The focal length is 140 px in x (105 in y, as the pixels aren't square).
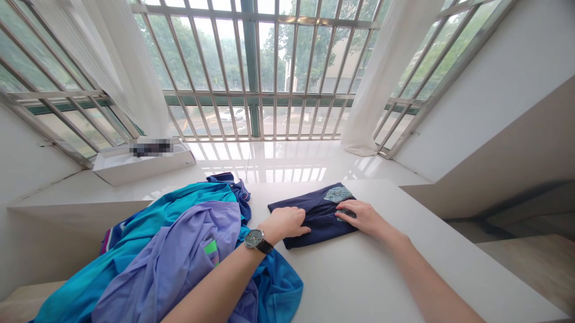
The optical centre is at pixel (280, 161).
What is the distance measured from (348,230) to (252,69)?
1115mm

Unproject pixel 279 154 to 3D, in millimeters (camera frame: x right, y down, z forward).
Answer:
(-7, -83, 1293)

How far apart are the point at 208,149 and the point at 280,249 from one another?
1.140m

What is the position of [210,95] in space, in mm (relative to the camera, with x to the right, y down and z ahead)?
(-435, -542, 870)

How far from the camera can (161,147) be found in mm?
798

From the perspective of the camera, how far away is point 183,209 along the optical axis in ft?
1.122

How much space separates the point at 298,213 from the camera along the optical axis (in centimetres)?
34.0

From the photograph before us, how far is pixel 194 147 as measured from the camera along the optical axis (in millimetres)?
1172

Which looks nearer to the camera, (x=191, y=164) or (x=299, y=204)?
(x=299, y=204)

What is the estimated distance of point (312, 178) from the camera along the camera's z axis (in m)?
1.609

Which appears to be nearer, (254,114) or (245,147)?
(254,114)

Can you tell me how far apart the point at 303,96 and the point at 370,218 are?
95.1 cm

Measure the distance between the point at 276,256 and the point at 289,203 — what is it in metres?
0.179

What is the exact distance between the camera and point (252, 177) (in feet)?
5.044

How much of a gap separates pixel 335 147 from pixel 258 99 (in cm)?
80.0

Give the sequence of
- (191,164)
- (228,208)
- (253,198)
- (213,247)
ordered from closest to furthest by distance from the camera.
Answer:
(213,247) < (228,208) < (191,164) < (253,198)

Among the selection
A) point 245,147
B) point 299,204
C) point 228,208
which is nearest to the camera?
point 228,208

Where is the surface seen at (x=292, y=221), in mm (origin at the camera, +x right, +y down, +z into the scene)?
(26, 175, 305)

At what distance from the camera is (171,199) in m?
0.388

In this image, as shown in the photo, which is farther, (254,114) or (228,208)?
(254,114)

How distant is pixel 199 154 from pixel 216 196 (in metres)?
1.034

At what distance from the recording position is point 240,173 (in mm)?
1480

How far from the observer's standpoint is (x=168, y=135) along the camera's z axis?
1005mm
